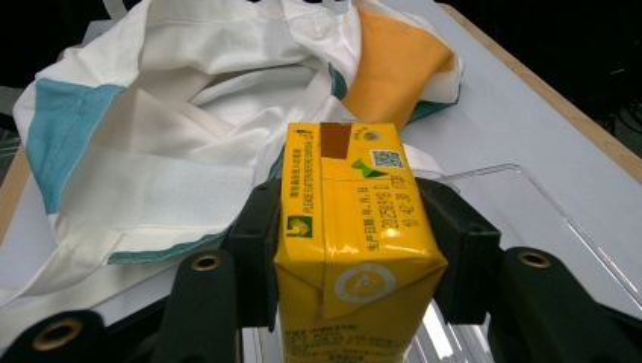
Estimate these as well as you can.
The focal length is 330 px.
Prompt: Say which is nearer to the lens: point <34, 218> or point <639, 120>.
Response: Point <34, 218>, I think.

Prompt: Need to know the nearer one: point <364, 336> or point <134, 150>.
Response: point <364, 336>

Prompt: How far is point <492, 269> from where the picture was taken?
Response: I'd say 0.068 metres.

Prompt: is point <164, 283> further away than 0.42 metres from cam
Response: No

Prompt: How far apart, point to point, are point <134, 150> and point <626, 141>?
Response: ~1.719 metres

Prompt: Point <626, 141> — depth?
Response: The camera is 1.300 metres from point <626, 141>.

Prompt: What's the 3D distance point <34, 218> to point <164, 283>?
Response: They're about 0.126 metres apart.

